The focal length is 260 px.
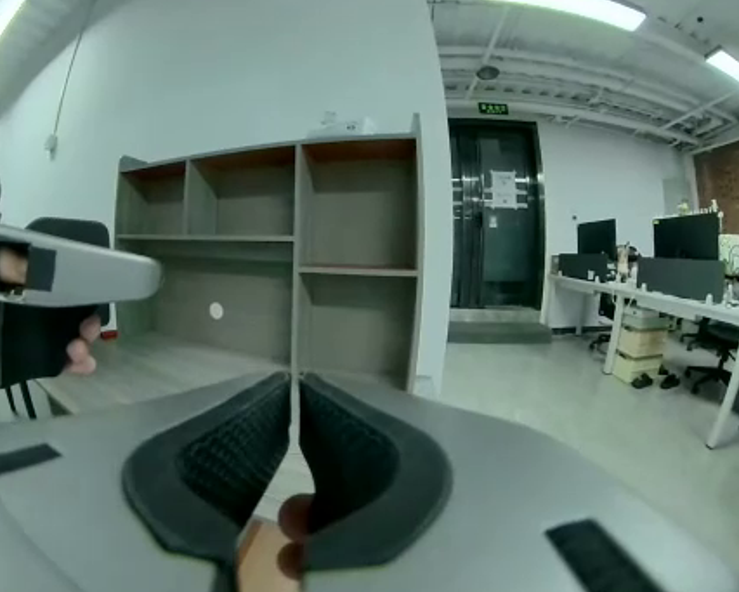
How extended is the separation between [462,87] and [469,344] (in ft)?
9.083

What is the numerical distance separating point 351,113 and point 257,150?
0.266 metres

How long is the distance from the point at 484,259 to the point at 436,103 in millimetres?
2925

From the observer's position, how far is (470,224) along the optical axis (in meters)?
3.158

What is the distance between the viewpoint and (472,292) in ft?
10.790

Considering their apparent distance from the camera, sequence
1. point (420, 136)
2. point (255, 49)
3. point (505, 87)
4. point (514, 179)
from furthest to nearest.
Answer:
point (514, 179) > point (505, 87) > point (255, 49) > point (420, 136)

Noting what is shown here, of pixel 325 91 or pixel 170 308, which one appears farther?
pixel 170 308

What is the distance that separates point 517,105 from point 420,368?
10.534 feet

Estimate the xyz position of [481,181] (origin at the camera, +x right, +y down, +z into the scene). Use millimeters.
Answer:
(1433, -1342, 3051)

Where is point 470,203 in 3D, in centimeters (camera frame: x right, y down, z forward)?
(127.8, -107.4, 311.2)

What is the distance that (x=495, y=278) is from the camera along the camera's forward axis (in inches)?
127.67

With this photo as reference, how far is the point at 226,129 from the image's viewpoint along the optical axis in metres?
0.594

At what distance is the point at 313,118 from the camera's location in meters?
0.582

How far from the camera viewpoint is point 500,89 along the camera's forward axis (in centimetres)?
241.2

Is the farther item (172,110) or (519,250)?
(519,250)

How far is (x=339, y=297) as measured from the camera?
0.667m

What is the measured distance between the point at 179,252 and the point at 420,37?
971 millimetres

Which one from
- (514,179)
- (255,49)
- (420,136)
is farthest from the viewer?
(514,179)

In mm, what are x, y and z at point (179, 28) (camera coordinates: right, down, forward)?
(-676, -1035, 508)

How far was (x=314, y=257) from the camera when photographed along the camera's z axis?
648mm

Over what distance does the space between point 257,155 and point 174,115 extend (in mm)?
466

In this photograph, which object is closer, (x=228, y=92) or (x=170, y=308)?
(x=228, y=92)

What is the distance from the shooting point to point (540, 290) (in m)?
3.164
